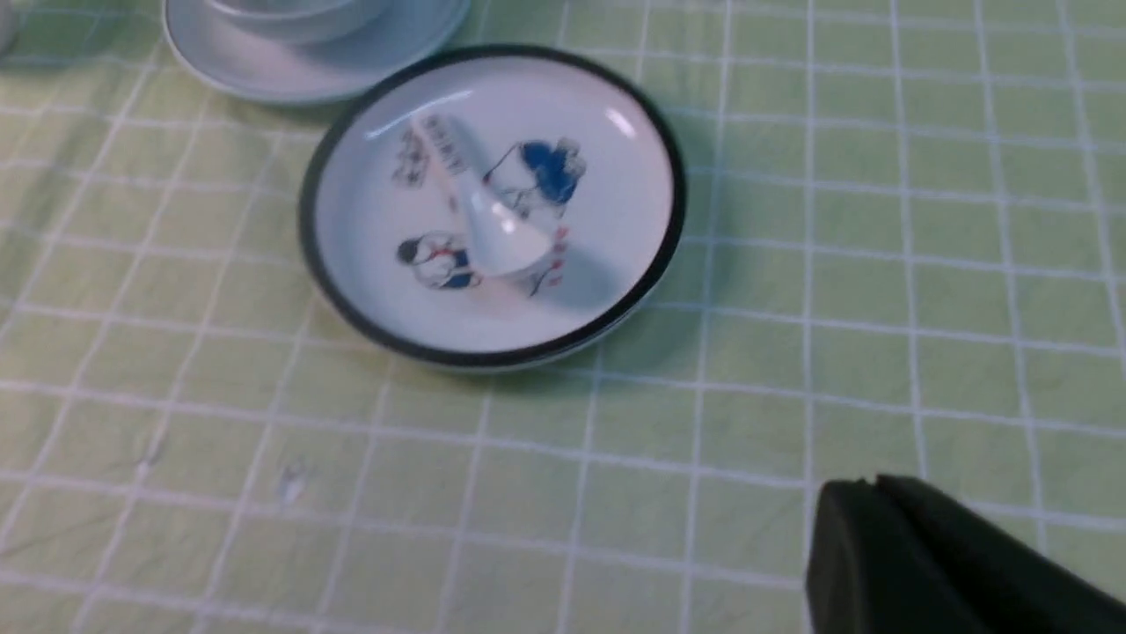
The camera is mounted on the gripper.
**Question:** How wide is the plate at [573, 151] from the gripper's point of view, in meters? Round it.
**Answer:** Around 0.19 m across.

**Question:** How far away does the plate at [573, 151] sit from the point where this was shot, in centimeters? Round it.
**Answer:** Around 42 cm.

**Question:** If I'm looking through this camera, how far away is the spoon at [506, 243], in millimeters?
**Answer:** About 372 mm from the camera.

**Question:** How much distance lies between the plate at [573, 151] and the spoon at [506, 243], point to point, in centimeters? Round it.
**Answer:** It comes to 8 cm.

